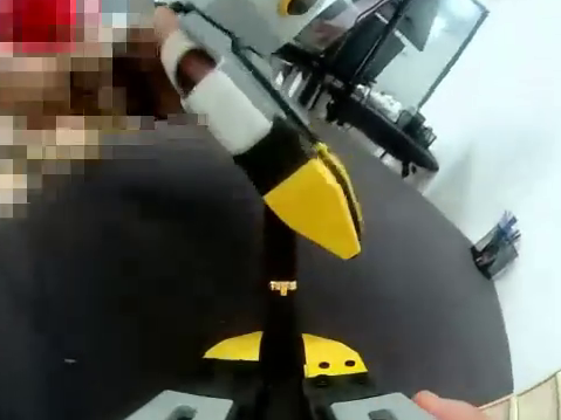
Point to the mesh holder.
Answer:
(497, 247)

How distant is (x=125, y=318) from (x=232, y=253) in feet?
0.295

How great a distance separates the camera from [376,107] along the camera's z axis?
3.559ft

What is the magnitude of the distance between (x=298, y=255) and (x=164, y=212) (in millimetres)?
113

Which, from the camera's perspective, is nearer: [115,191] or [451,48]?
[115,191]

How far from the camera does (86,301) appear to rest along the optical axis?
10.2 cm

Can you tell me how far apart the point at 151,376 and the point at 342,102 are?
101.6 centimetres

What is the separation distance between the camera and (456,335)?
223 millimetres

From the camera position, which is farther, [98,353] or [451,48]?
[451,48]

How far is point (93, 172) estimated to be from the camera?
161mm

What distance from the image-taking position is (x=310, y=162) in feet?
0.291

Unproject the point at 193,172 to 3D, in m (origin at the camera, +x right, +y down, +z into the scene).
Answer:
(-0.080, -0.035, 0.217)

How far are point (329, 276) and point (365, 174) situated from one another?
0.847ft

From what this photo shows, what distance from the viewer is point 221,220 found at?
0.194 meters

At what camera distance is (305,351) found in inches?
3.28

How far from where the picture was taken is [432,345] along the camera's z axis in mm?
195

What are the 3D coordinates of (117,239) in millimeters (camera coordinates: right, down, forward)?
(-109, 18, 139)

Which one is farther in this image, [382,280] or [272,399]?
[382,280]
